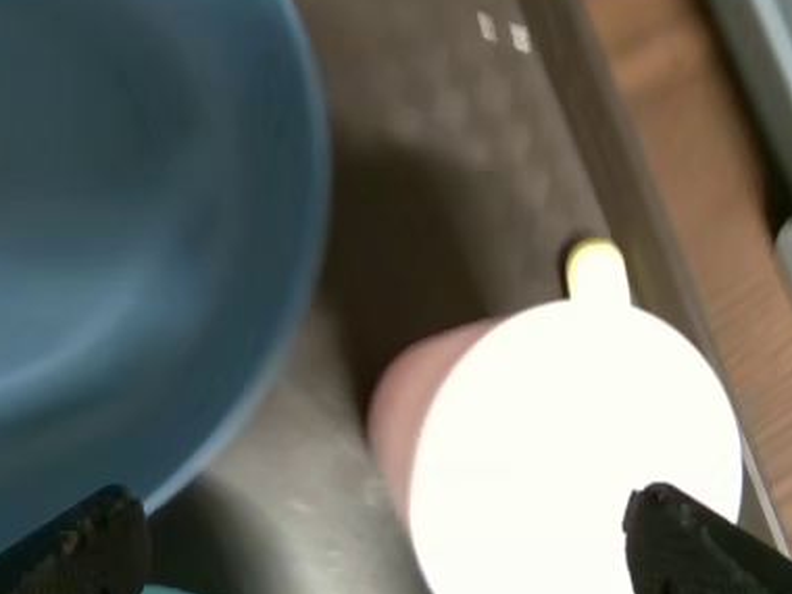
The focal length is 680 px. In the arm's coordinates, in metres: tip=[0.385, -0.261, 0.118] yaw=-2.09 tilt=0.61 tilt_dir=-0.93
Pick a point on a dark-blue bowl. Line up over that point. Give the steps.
Dark-blue bowl: pixel (17, 113)
Going straight down, the gripper lands at: (275, 424)
Error right in the picture ≈ -0.077 m
Error up in the picture ≈ 0.091 m
Picture right, in the arm's axes = (cos(yaw), sin(yaw)) = (cos(-2.09), sin(-2.09)) = (-0.496, -0.868)
Picture up, in the arm's axes = (-sin(yaw), cos(yaw)) = (0.868, -0.496)
Move = error right · picture right + error up · picture up = -0.077 · (-0.496, -0.868) + 0.091 · (0.868, -0.496) = (0.117, 0.022) m
Goal = tip + move = (0.385, -0.261) + (0.117, 0.022) = (0.502, -0.239) m
Length of the move = √(0.117² + 0.022²) = 0.119 m
Lined up before the move (within 0.02 m)? 0.119 ≥ 0.02, so no
